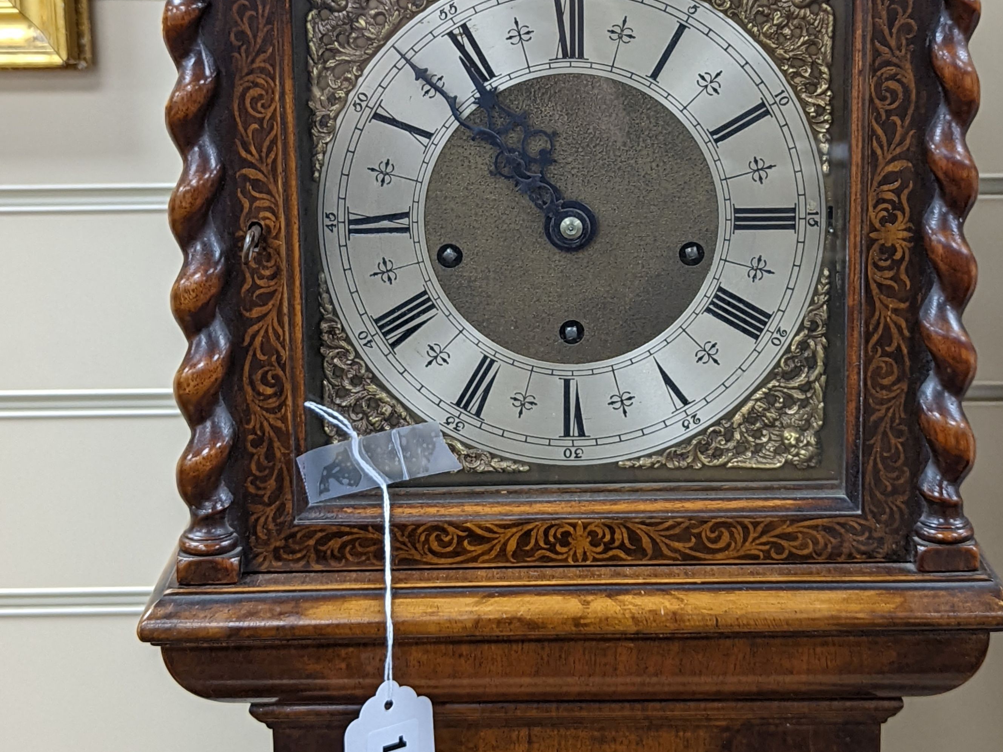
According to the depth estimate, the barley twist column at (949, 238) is 685 millimeters from the camera.
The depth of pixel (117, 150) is 858 millimeters.
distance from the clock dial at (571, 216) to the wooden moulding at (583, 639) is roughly 165 millimeters
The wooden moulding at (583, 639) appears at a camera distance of 698 millimeters.
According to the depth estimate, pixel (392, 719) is 706 millimeters from the camera.
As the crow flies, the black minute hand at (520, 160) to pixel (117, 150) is 256 millimeters.
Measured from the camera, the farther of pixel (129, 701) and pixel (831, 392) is pixel (129, 701).
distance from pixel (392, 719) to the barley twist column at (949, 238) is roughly 287 millimeters
